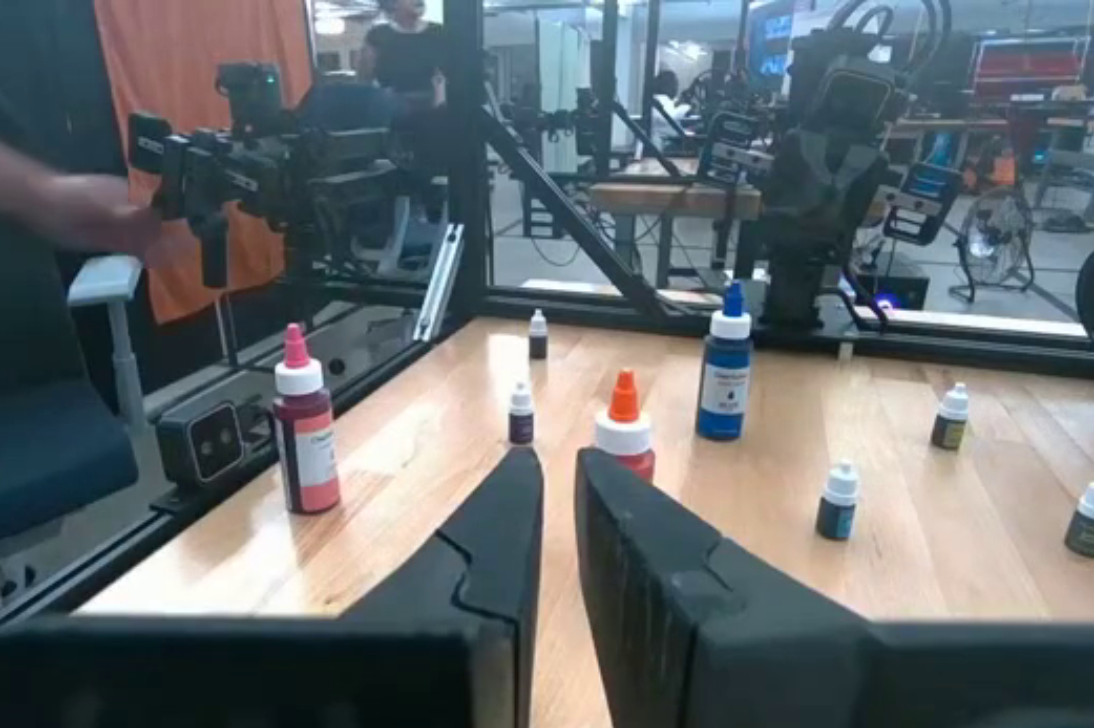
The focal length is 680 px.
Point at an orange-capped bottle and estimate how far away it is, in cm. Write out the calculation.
Position in the image: (620, 422)
Opposite edges: (595, 431), (649, 424)
Apparent size = √((649 - 595)² + (431 - 424)²) = 54 px
Real size ≈ 2.6 cm
Distance = focal length · real size / apparent size = 680 · 2.6 / 54 = 32.7 cm
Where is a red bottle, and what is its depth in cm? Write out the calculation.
Position in the image: (303, 412)
Opposite edges: (290, 326), (316, 513)
Apparent size = √((316 - 290)² + (513 - 326)²) = 189 px
Real size ≈ 11.9 cm
Distance = focal length · real size / apparent size = 680 · 11.9 / 189 = 42.8 cm
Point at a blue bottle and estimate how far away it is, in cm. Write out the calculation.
Position in the image: (723, 384)
Opposite edges: (720, 440), (732, 285)
Apparent size = √((732 - 720)² + (440 - 285)²) = 155 px
Real size ≈ 11.5 cm
Distance = focal length · real size / apparent size = 680 · 11.5 / 155 = 50.5 cm
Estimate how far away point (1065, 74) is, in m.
3.212
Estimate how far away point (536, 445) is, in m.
0.509
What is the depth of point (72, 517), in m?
0.958
